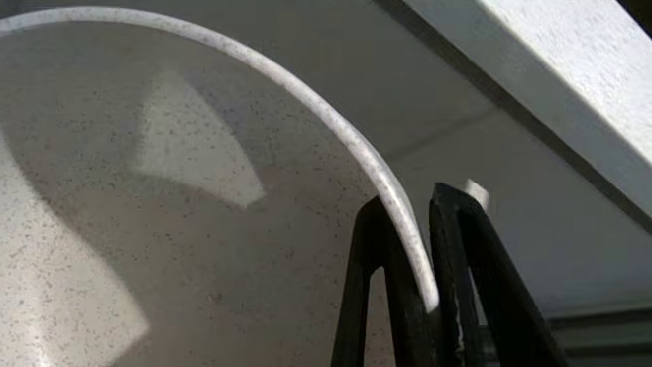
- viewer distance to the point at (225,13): 0.464 meters
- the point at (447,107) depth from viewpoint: 0.473 meters
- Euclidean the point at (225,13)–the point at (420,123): 0.162 meters
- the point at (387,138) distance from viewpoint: 0.522 meters
